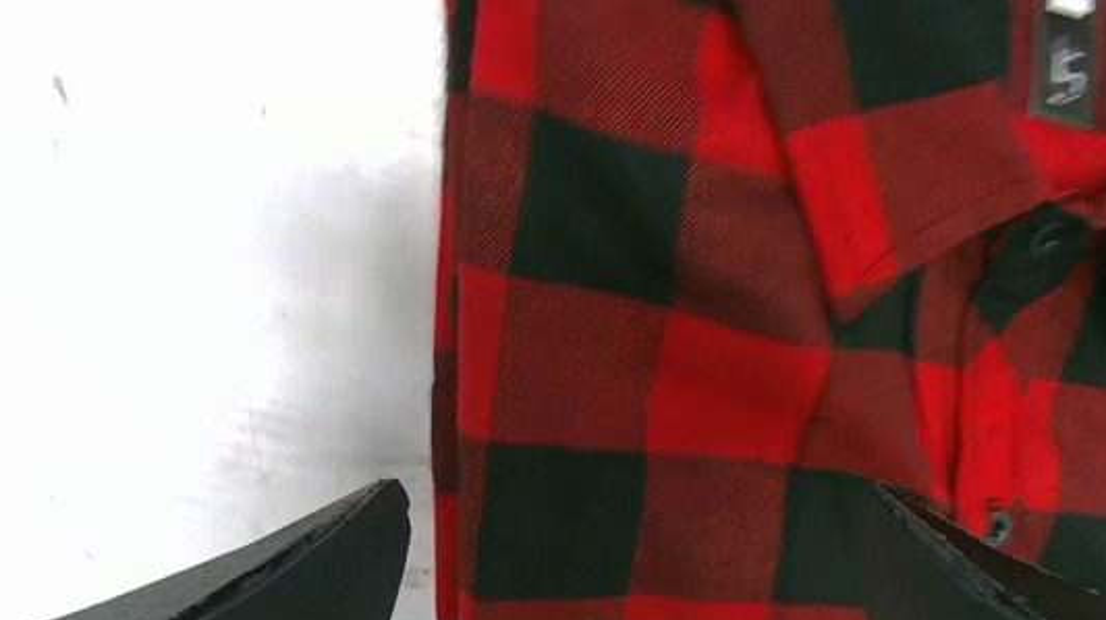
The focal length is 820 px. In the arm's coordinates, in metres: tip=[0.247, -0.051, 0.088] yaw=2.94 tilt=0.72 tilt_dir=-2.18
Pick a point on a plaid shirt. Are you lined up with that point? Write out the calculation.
Plaid shirt: pixel (685, 376)
Spot straight below the gripper: (578, 436)
Error right in the image ≈ 0.026 m
Error up in the image ≈ 0.013 m
Image right, in the arm's axes = (cos(yaw), sin(yaw)) = (cos(2.94), sin(2.94)) = (-0.980, 0.200)
Image up, in the arm's axes = (-sin(yaw), cos(yaw)) = (-0.200, -0.980)
Move = error right * image right + error up * image up = 0.026 * (-0.980, 0.200) + 0.013 * (-0.200, -0.980) = (-0.028, -0.008) m
Goal = tip + move = (0.247, -0.051) + (-0.028, -0.008) = (0.219, -0.059) m
Distance to move = sqrt((-0.028)^2 + (-0.008)^2) = 0.029 m
Lined up (within 0.02 m)? 0.029 >= 0.02, so no
